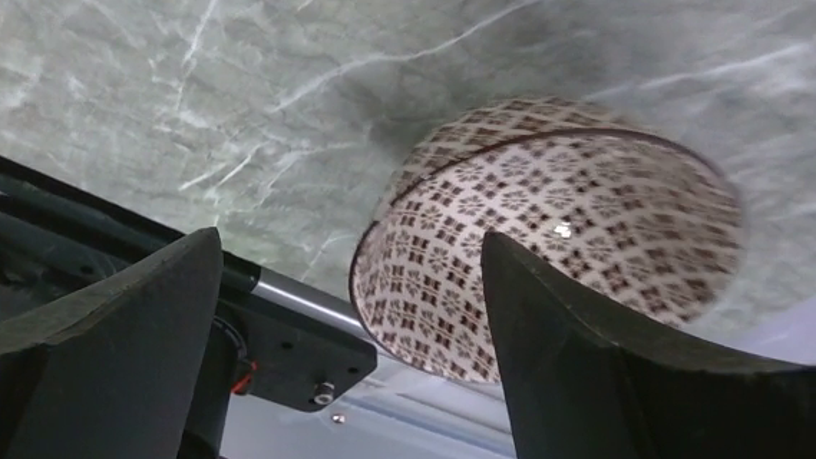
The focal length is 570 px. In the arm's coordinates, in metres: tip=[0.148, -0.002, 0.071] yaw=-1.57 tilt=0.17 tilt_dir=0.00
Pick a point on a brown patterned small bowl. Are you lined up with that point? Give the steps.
Brown patterned small bowl: pixel (572, 218)
Spot straight below the gripper: (354, 98)
Error right in the image ≈ 0.084 m
Error up in the image ≈ -0.047 m
Image right, in the arm's axes = (cos(yaw), sin(yaw)) = (cos(-1.57), sin(-1.57)) = (0.001, -1.000)
Image up, in the arm's axes = (-sin(yaw), cos(yaw)) = (1.000, 0.001)
Move = error right * image right + error up * image up = 0.084 * (0.001, -1.000) + (-0.047) * (1.000, 0.001) = (-0.047, -0.084) m
Target = tip + move = (0.148, -0.002) + (-0.047, -0.084) = (0.101, -0.086) m
Distance to move = sqrt((-0.047)^2 + (-0.084)^2) = 0.096 m
Lined up (within 0.02 m)? 0.096 >= 0.02, so no
